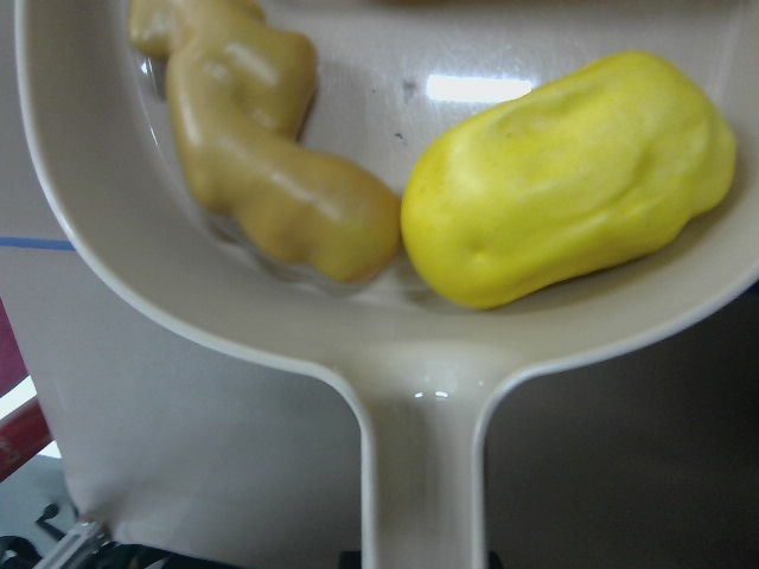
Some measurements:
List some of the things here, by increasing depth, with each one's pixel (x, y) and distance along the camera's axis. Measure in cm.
yellow toy potato: [604, 164], 13.3 cm
tan toy ginger root: [240, 88], 16.4 cm

